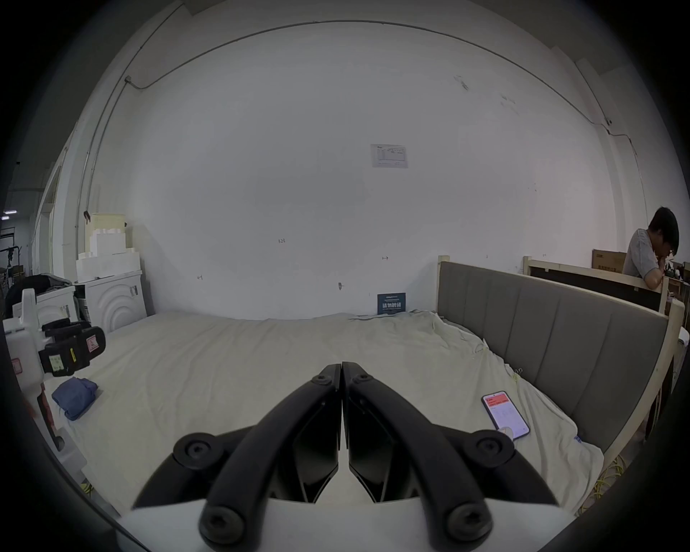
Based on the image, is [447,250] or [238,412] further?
[447,250]

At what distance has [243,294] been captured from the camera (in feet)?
3.961

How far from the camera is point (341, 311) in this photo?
1.223 m

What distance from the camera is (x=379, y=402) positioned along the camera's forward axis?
0.066 metres

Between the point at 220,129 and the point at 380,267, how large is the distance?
150.9cm

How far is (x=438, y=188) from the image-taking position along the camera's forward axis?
1120 millimetres

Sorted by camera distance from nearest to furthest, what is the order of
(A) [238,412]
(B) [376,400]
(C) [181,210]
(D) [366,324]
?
(B) [376,400]
(A) [238,412]
(D) [366,324]
(C) [181,210]

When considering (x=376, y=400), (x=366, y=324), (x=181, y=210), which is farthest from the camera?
(x=181, y=210)

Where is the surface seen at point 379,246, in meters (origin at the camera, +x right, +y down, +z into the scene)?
(0.198, -0.177, 1.173)

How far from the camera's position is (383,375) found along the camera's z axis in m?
0.573

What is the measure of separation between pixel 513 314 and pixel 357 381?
2.162ft

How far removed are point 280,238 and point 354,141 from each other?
0.752 meters

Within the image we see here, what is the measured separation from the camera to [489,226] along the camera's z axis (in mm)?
1152

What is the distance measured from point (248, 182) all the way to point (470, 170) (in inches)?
57.84

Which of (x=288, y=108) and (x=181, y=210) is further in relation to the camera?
(x=181, y=210)

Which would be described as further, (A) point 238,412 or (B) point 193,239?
(B) point 193,239

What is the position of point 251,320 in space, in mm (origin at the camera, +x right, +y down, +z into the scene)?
(-574, 264, 1141)

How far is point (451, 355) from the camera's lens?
2.026 ft

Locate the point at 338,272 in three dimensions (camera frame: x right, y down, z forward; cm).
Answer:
(-3.9, -2.6, 119.2)

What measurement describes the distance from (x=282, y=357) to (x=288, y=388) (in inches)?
7.65

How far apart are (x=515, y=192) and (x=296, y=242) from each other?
163.8 cm

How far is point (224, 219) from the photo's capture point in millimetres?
1143

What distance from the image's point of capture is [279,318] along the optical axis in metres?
1.226
